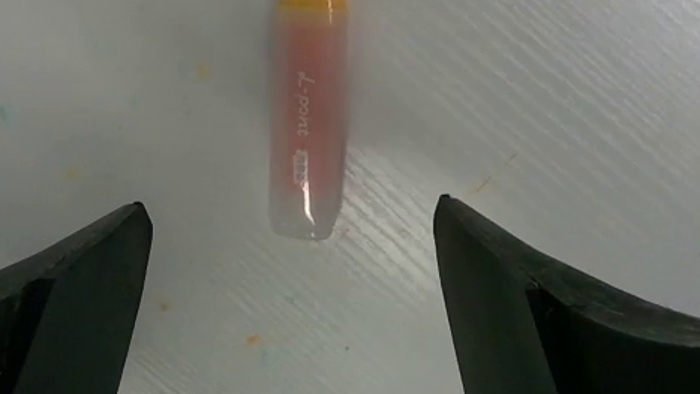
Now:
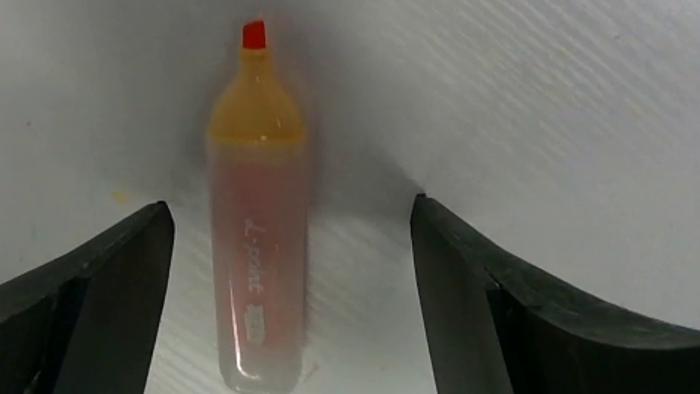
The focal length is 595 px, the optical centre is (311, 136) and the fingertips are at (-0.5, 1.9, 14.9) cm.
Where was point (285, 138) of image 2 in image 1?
[335, 8]
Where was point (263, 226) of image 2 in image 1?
[313, 79]
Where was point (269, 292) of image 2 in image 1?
[314, 138]
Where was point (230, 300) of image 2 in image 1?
[281, 145]
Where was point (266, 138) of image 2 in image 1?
[319, 6]
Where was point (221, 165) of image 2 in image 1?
[281, 29]
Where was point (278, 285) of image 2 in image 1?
[320, 130]
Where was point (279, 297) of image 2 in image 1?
[321, 141]
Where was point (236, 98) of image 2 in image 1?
out of view
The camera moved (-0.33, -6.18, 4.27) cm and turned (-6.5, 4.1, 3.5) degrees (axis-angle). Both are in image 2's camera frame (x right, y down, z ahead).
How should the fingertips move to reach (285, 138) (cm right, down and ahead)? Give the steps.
In image 1: (335, 8)
Lens distortion: small
Without the rotation = (335, 8) rotated by (6.5, -4.1, -3.5) degrees = (282, -65)
Shift in y = -65 - 138 = -203 px
Pixels from centre = -65 - 136 = -201 px
Depth = (focal length × move down - pixels from centre × move ahead) / shift = (595 × (-6.18) - (-201) × 4.27) / (-203) = (-3677.1 - (-858.27)) / (-203) = -2818.83 / (-203) = 13.9 cm
Right of the camera = (x - centre x) × depth / focal length = (285 - 311) × 13.9 / 595 = -0.6 cm
Down from the camera = (y - centre y) × depth / focal length = (138 - 136) × 13.9 / 595 = 0.0 cm
Offset = (right, down, depth) - fingertips = (-0.6, 0.0, 13.9) - (-0.5, 1.9, 14.9) = (-0.1, -1.9, -1.0) cm
Would the fingertips close on that exact spot? no
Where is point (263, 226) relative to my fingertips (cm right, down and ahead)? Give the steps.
In image 1: (313, 79)
Lens distortion: small
Without the rotation = (313, 79) rotated by (6.5, -4.1, -3.5) degrees = (264, 11)
Shift in y = 11 - 226 = -215 px
Pixels from centre = 11 - 136 = -125 px
Depth = (focal length × move down - pixels from centre × move ahead) / shift = (595 × (-6.18) - (-125) × 4.27) / (-215) = (-3677.1 - (-533.75)) / (-215) = -3143.35 / (-215) = 14.6 cm
Right of the camera = (x - centre x) × depth / focal length = (263 - 311) × 14.6 / 595 = -1.2 cm
Down from the camera = (y - centre y) × depth / focal length = (226 - 136) × 14.6 / 595 = 2.2 cm
Offset = (right, down, depth) - fingertips = (-1.2, 2.2, 14.6) - (-0.5, 1.9, 14.9) = (-0.7, 0.3, -0.3) cm
Would the fingertips close on that exact spot? yes
